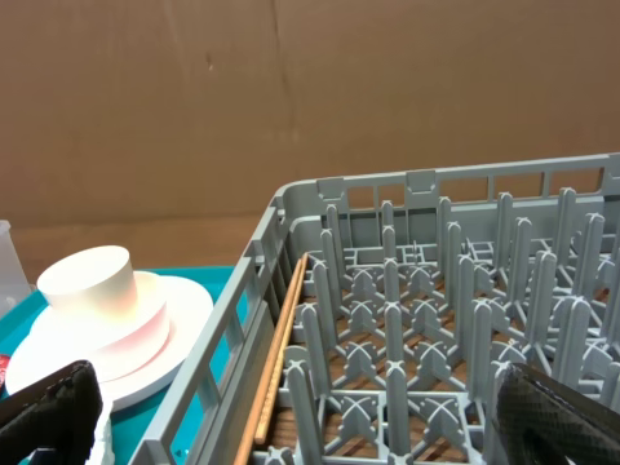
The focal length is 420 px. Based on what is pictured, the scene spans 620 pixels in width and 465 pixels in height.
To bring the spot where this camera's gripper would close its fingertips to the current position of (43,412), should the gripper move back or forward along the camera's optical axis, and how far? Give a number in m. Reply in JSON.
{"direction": "back", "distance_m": 0.021}

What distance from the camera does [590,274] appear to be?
34.5cm

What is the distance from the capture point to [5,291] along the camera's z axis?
0.468 meters

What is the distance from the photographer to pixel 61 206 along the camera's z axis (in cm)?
72.6

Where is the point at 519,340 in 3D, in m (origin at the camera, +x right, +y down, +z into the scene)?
(0.163, 0.084, 0.330)

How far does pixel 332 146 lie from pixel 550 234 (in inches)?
11.48

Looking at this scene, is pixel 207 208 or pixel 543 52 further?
pixel 207 208

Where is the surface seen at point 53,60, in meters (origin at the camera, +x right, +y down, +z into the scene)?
(-0.379, -0.255, 0.602)

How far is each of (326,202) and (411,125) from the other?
187mm

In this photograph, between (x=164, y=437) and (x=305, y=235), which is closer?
(x=164, y=437)

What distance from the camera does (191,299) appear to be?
42.0cm

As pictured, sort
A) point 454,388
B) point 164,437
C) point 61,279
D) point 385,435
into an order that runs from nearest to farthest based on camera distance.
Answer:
point 164,437 < point 385,435 < point 454,388 < point 61,279

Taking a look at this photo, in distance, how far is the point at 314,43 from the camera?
53.2 centimetres

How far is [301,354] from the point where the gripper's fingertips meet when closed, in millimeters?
250

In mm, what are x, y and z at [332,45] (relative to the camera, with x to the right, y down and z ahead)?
(28, -237, 530)

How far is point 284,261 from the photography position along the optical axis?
0.425 meters

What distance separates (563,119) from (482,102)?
3.97 inches

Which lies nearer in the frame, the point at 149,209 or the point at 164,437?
the point at 164,437

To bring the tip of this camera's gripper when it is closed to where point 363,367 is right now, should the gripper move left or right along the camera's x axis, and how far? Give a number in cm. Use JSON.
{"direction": "right", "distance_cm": 4.3}

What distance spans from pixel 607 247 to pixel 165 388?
42.8 cm

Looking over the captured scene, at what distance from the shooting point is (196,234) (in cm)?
62.3

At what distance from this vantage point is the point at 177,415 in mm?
199

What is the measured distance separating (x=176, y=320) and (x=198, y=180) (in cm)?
30.9

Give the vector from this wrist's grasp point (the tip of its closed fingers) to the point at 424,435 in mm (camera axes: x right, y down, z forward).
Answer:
(74, 93, 168)

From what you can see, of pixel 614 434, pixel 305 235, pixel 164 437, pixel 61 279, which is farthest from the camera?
pixel 305 235

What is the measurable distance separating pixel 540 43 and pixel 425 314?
36.5cm

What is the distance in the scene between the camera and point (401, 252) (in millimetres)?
462
